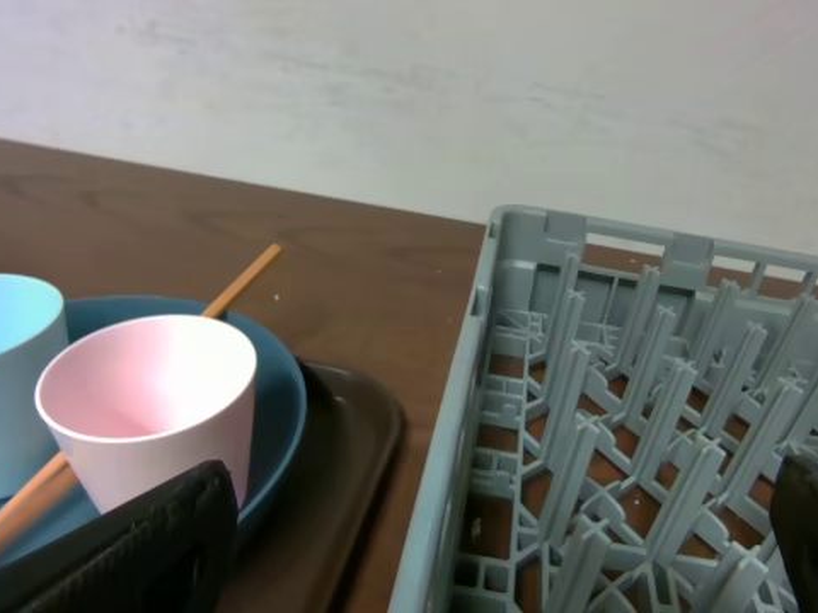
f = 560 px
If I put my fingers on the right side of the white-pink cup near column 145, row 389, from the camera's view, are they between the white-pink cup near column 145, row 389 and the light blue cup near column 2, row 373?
no
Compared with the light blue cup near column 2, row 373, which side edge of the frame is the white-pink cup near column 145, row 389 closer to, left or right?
right
